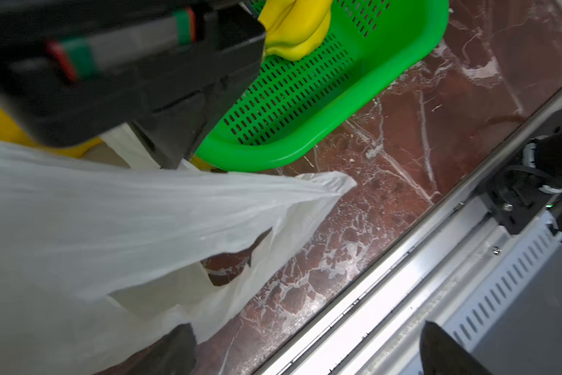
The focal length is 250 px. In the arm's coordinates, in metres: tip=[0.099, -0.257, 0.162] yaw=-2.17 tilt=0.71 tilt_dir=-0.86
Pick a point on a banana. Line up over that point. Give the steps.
Banana: pixel (290, 33)
Where the gripper would land: (270, 287)
Error right in the picture ≈ 0.007 m
Error up in the picture ≈ 0.213 m
Picture right, in the arm's axes = (cos(yaw), sin(yaw)) = (cos(-2.17), sin(-2.17)) = (-0.564, -0.826)
Picture up, in the arm's axes = (-sin(yaw), cos(yaw)) = (0.826, -0.564)
Move = error right × picture right + error up × picture up = 0.007 × (-0.564, -0.826) + 0.213 × (0.826, -0.564) = (0.172, -0.126) m
Target = tip + move = (0.099, -0.257) + (0.172, -0.126) = (0.271, -0.383) m
Distance to move = √(0.172² + (-0.126)²) = 0.213 m
Lined up before the move (within 0.02 m)? 0.213 ≥ 0.02, so no
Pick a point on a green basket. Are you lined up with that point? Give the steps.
Green basket: pixel (389, 11)
Where the gripper would land: (270, 287)
Error right in the picture ≈ 0.110 m
Error up in the picture ≈ 0.258 m
Picture right, in the arm's axes = (cos(yaw), sin(yaw)) = (cos(-2.17), sin(-2.17)) = (-0.564, -0.826)
Picture up, in the arm's axes = (-sin(yaw), cos(yaw)) = (0.826, -0.564)
Move = error right × picture right + error up × picture up = 0.110 × (-0.564, -0.826) + 0.258 × (0.826, -0.564) = (0.151, -0.236) m
Target = tip + move = (0.099, -0.257) + (0.151, -0.236) = (0.250, -0.493) m
Distance to move = √(0.151² + (-0.236)²) = 0.280 m
Lined up (within 0.02 m)? 0.280 ≥ 0.02, so no
